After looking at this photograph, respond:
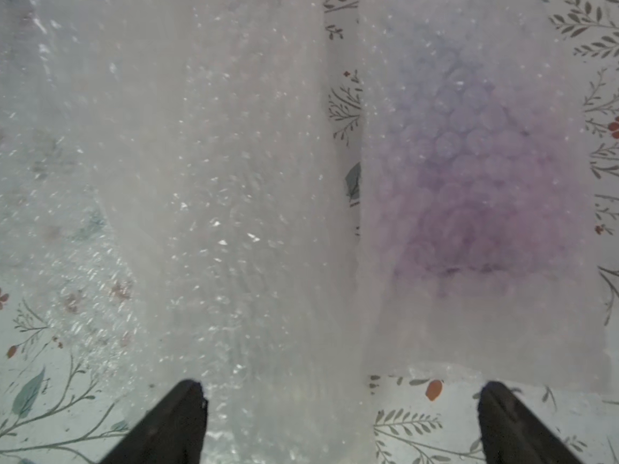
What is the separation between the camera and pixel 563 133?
0.124m

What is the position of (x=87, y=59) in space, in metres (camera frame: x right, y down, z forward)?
(-0.096, -0.071, 0.161)

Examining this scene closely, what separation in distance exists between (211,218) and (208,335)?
0.148ft

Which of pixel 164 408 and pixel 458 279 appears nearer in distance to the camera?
pixel 164 408

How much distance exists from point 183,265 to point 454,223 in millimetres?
112

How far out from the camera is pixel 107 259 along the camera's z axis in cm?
26.0

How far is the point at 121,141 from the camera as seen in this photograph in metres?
0.175

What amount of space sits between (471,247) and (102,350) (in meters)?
0.240

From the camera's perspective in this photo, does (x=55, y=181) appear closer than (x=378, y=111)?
No

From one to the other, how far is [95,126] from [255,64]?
77mm

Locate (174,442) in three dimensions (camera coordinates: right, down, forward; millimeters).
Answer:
(-29, 43, 87)

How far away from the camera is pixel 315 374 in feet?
0.492

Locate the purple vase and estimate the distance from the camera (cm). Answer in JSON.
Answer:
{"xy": [460, 180], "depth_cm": 12.1}

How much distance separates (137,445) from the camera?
0.078 m

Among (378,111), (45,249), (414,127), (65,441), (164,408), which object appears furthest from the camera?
(45,249)

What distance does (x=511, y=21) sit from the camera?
0.459ft

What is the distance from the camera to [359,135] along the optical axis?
231 millimetres

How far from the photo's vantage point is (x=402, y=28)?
0.163 m
